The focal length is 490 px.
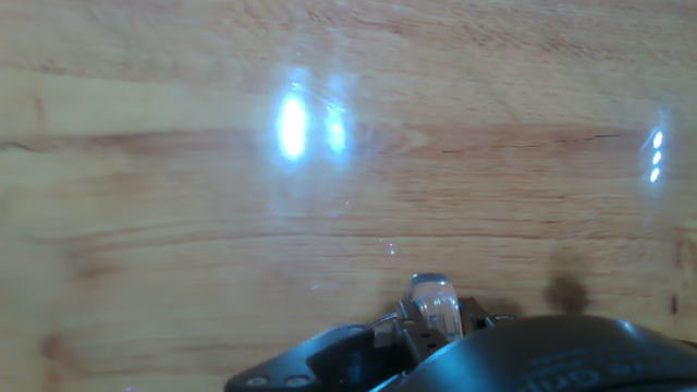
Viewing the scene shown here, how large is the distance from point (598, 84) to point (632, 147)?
2.05 inches

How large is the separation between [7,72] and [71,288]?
16.0 cm

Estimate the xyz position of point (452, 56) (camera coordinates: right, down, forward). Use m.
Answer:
(0.070, -0.103, 0.358)

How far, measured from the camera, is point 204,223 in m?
0.352

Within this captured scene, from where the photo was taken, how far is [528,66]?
0.359 meters

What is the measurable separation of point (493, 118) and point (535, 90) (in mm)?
36

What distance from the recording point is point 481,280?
1.168 ft

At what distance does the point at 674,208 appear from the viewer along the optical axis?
14.16 inches

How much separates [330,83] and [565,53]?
172mm

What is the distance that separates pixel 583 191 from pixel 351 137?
17.2 cm

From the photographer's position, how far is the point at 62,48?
0.351 m

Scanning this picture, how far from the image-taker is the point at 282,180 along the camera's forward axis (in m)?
0.354

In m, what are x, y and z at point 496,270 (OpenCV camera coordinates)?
(0.102, 0.053, 0.356)

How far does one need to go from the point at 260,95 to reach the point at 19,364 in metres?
0.256

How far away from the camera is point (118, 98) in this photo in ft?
1.154

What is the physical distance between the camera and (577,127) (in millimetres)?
359

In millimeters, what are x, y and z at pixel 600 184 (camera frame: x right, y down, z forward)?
(178, -10, 359)

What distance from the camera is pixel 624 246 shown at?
35.9 centimetres
